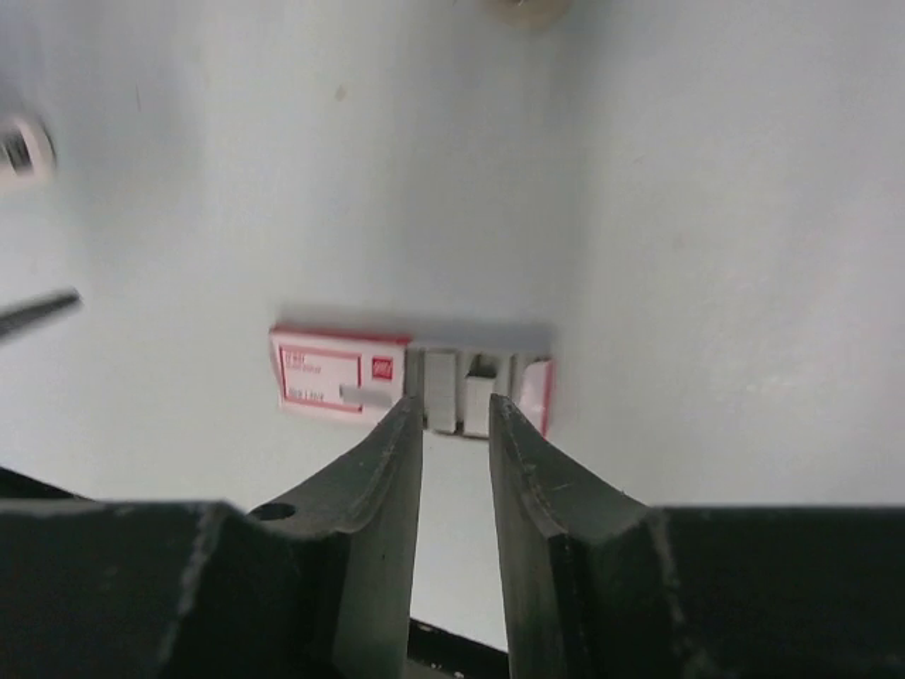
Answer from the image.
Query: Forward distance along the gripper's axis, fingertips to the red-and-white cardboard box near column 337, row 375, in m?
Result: 0.062 m
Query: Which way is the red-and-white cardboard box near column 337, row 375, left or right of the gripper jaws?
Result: Left
